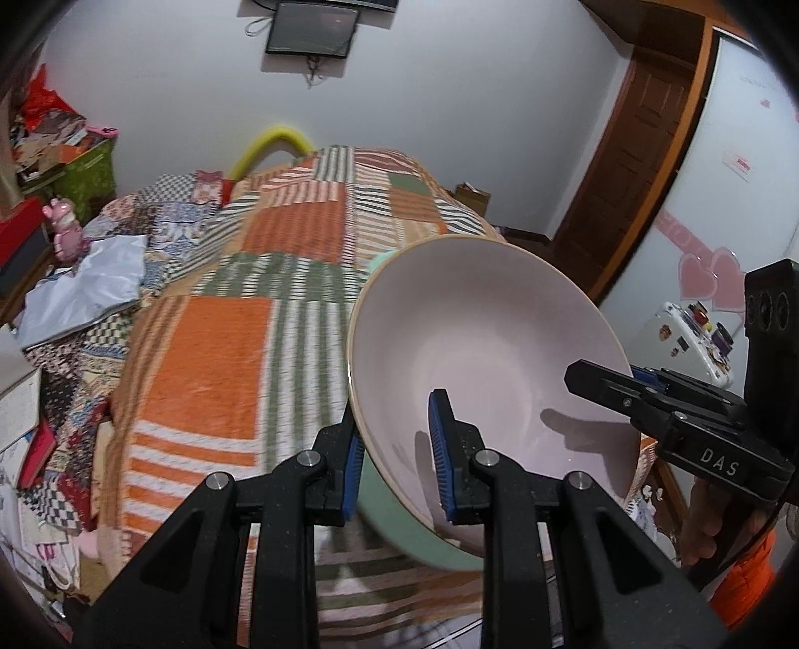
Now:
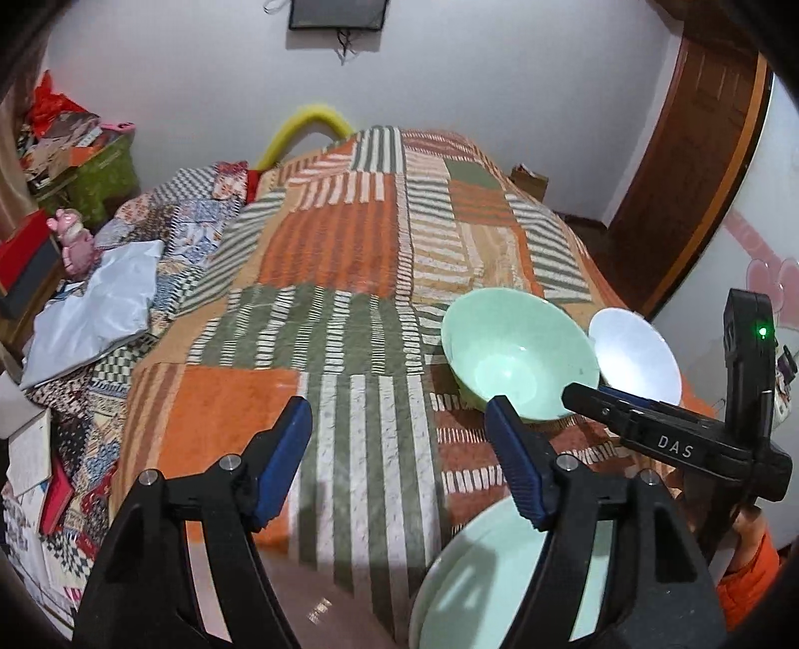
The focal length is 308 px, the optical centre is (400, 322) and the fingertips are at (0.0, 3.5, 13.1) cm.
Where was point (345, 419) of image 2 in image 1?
[304, 324]
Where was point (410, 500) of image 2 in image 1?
[346, 369]
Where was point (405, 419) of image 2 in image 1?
[345, 324]
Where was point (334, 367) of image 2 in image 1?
[297, 297]
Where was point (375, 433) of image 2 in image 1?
[324, 332]
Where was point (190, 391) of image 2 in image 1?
[193, 311]
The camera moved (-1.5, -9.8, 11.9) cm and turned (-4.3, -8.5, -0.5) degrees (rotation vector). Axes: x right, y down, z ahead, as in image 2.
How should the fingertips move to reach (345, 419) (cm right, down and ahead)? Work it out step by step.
Same point in image 1: (304, 324)
Lens distortion: small
With the camera's turn undone = (304, 324) rotated by (4.3, 8.5, 0.5) degrees = (352, 301)
Disparity in y = 301 − 419 = -118 px
Pixels from centre = 301 − 322 = -21 px
Depth = (focal length × move down − pixels from centre × move ahead) ÷ disparity = (308 × (-9.8) − (-21) × 11.9) ÷ (-118) = (-3018.4 − (-249.9)) ÷ (-118) = -2768.5 ÷ (-118) = 23.5 cm
Right of the camera ≈ -4.4 cm
Down from the camera ≈ 7.8 cm
Offset = (right, down, depth) − fingertips = (-4.4, 7.8, 23.5) − (0.0, 3.5, 13.1) = (-4.4, 4.3, 10.4) cm
If I closed now, would that point be between the fingertips? no
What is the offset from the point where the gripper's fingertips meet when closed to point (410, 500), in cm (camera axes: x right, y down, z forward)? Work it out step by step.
Same point in image 1: (346, 369)
Lens distortion: too large to triangulate
Depth by eye ≈ 18.3 cm
Right of the camera ≈ 0.7 cm
Down from the camera ≈ 12.1 cm
Offset = (right, down, depth) − fingertips = (0.7, 12.1, 18.3) − (0.0, 3.5, 13.1) = (0.7, 8.6, 5.2) cm
If I closed now, would that point be between the fingertips? no
